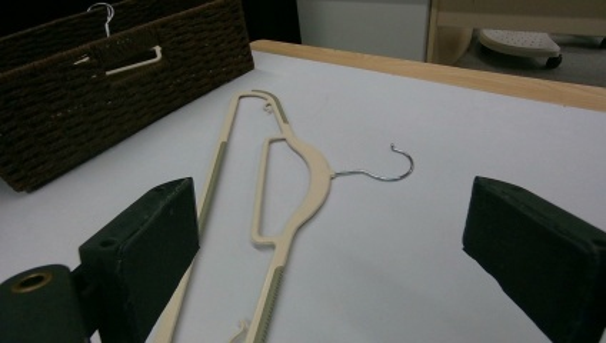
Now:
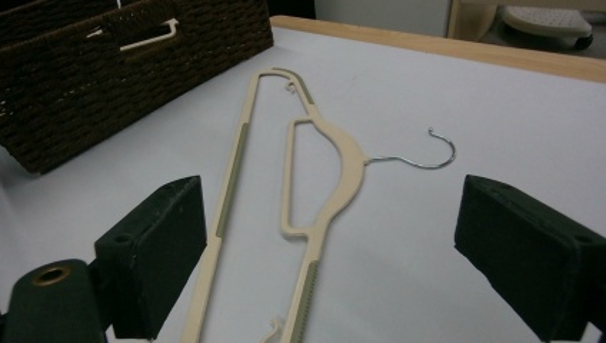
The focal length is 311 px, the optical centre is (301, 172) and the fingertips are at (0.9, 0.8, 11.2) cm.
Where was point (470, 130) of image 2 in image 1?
[429, 145]
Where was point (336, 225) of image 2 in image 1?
[302, 233]
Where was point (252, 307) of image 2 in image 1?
[221, 311]
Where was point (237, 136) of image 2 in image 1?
[216, 154]
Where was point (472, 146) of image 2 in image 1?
[432, 159]
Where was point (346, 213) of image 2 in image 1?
[312, 223]
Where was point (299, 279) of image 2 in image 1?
[264, 284]
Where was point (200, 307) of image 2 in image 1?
[173, 312]
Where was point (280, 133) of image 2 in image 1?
[256, 151]
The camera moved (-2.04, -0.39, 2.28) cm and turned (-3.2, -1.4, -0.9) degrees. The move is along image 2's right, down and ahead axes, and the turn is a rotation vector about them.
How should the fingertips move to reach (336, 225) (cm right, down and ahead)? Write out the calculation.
Same point in image 1: (302, 233)
Lens distortion: small
Corrected for the turn = (302, 233) rotated by (3.2, 1.4, 0.9) degrees = (309, 215)
Shift in x = 309 - 336 = -27 px
Pixels from centre = 309 - 301 = 8 px
Depth = (focal length × move right - pixels from centre × move ahead) / shift = (311 × (-2.04) - 8 × 2.28) / (-27) = (-634.44 - 18.24) / (-27) = -652.68 / (-27) = 24.2 cm
Right of the camera = (x - centre x) × depth / focal length = (336 - 301) × 24.2 / 311 = 2.7 cm
Down from the camera = (y - centre y) × depth / focal length = (225 - 172) × 24.2 / 311 = 4.1 cm
Offset = (right, down, depth) - fingertips = (2.7, 4.1, 24.2) - (0.9, 0.8, 11.2) = (1.8, 3.3, 13.0) cm
Between the fingers? no
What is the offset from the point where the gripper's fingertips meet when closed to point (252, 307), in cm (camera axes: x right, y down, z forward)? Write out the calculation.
Same point in image 1: (221, 311)
Lens distortion: small
Corrected for the turn = (221, 311) rotated by (3.2, 1.4, 0.9) degrees = (229, 289)
Shift in x = 229 - 252 = -23 px
Pixels from centre = 229 - 301 = -72 px
Depth = (focal length × move right - pixels from centre × move ahead) / shift = (311 × (-2.04) - (-72) × 2.28) / (-23) = (-634.44 - (-164.16)) / (-23) = -470.28 / (-23) = 20.4 cm
Right of the camera ≈ -3.3 cm
Down from the camera ≈ 9.0 cm
Offset = (right, down, depth) - fingertips = (-3.3, 9.0, 20.4) - (0.9, 0.8, 11.2) = (-4.2, 8.2, 9.2) cm
Between the fingers? no
